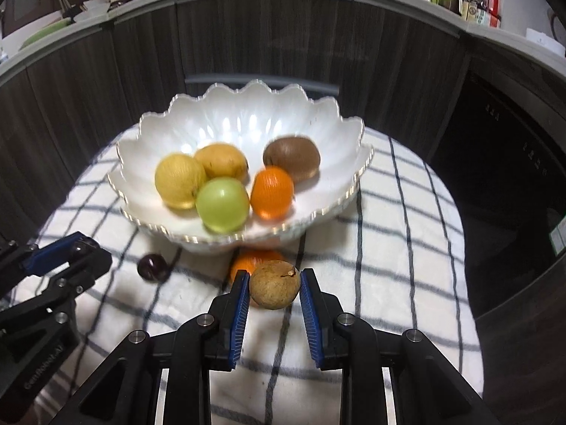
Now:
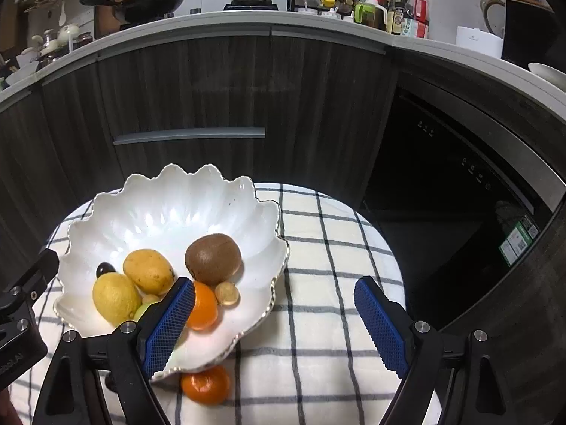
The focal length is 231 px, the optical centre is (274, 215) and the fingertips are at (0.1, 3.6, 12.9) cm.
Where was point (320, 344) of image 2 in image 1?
[385, 264]
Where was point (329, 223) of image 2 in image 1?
[400, 164]
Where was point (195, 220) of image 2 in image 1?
[275, 130]
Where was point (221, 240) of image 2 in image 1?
[304, 140]
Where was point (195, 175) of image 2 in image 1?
[280, 94]
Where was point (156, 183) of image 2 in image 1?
[239, 96]
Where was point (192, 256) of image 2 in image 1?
[274, 146]
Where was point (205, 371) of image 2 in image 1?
[265, 250]
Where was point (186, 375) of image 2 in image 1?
[244, 251]
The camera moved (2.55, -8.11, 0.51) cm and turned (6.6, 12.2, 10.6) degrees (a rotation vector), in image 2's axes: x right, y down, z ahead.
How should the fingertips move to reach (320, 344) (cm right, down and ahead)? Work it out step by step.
Same point in image 1: (385, 264)
Lens distortion: too large to triangulate
Depth by eye ~ 21.4 cm
Right of the camera ~ 4.9 cm
Down from the camera ~ 13.8 cm
Offset = (right, down, depth) - fingertips = (4.9, 13.8, 21.4) - (0.1, 3.6, 12.9) = (4.8, 10.2, 8.5) cm
Is that point where the fingertips would close? no
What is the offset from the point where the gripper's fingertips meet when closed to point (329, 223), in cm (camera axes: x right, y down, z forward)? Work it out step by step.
Same point in image 1: (400, 164)
Lens distortion: too large to triangulate
Depth by eye ~ 34.7 cm
Right of the camera ~ 8.4 cm
Down from the camera ~ 1.3 cm
Offset = (right, down, depth) - fingertips = (8.4, 1.3, 34.7) - (0.1, 3.6, 12.9) = (8.3, -2.3, 21.8) cm
Is that point where the fingertips would close? no
